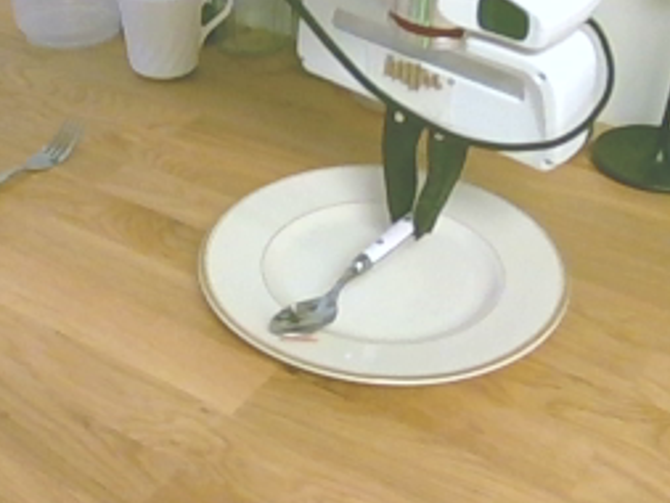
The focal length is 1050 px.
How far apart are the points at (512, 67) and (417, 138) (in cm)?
10.7
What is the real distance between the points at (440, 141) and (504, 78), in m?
0.073
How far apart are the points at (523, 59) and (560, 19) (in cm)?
2.8
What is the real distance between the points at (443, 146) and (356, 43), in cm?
8.5
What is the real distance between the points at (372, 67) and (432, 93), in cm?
4.7
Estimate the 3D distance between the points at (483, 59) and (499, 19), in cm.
4.2
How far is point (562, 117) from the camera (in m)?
0.580
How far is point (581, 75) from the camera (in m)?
0.580
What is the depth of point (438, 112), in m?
0.640
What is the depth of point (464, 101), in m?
0.622
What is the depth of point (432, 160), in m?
0.673
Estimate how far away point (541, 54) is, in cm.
56.5
